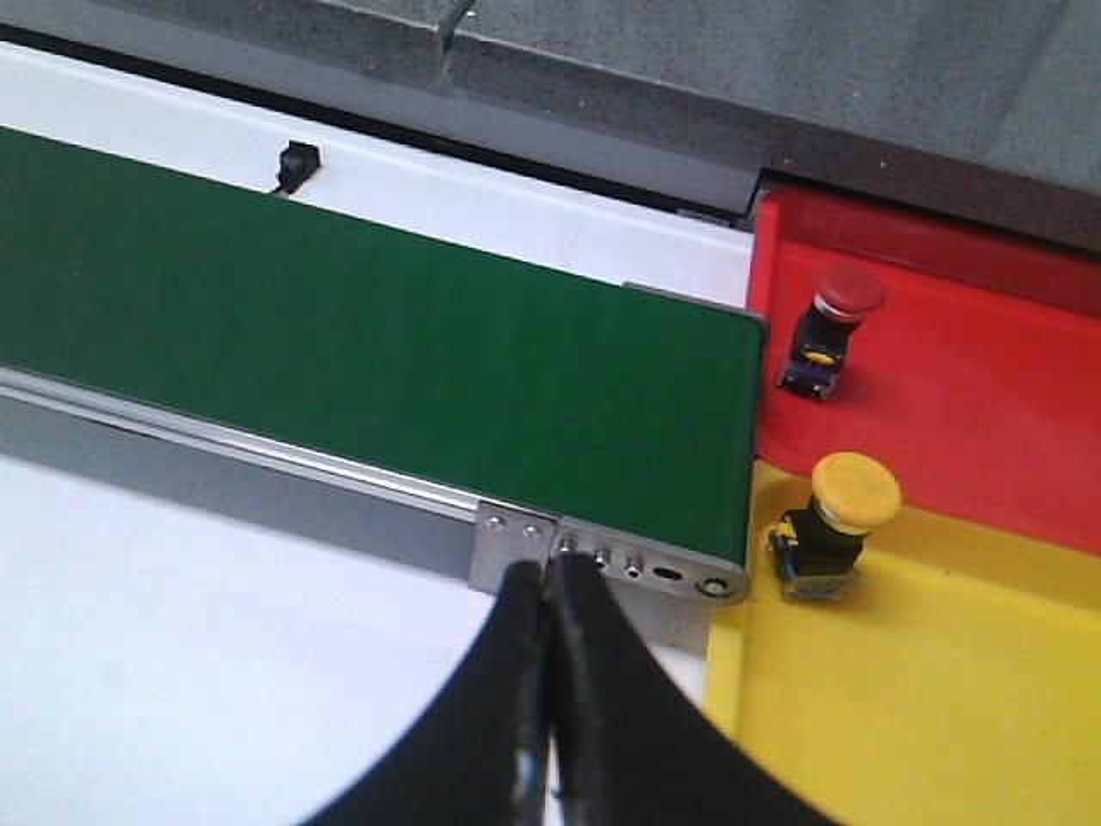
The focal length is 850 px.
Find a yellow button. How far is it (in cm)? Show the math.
Pixel: (857, 491)
Opposite edges: (814, 493), (900, 493)
Size in pixels = 900 - 814 = 86 px
True size ≈ 3.6 cm
Depth = focal length · true size / size in pixels = 850 · 3.6 / 86 = 35.6 cm
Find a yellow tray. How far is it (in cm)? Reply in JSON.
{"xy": [934, 697], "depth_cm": 38.2}
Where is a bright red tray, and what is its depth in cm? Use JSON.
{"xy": [969, 386], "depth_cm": 52.0}
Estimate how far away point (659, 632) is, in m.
0.39
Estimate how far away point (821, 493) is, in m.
0.36
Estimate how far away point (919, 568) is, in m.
0.43
